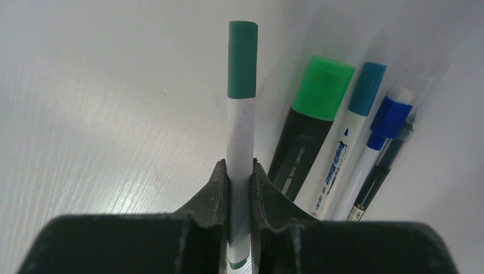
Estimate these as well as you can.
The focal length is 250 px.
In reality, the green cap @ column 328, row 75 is 2.4cm wide.
